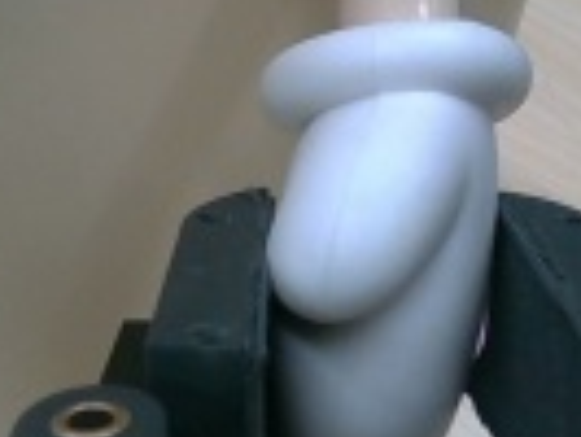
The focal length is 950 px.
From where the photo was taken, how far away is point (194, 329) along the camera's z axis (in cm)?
7.7

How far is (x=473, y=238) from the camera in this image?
3.67 inches

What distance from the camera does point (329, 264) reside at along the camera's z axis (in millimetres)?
86

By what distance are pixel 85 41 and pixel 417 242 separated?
0.138ft

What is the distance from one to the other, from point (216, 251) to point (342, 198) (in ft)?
0.044

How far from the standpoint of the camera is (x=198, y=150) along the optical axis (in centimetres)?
13.6

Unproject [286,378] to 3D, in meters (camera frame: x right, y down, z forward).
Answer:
(0.000, 0.015, 0.091)

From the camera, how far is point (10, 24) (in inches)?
3.67

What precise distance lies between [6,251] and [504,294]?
66mm

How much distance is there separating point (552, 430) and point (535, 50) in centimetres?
45.3

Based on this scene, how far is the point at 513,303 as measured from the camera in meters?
0.092

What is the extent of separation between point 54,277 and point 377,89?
65 mm

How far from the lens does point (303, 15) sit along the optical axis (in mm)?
130

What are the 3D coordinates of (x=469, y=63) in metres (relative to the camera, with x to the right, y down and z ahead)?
(0.017, -0.015, 0.091)

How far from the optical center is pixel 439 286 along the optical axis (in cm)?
9.0

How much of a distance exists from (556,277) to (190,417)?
0.035 metres

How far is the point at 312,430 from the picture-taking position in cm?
9.0

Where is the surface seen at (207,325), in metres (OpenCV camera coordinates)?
(-0.007, 0.009, 0.078)
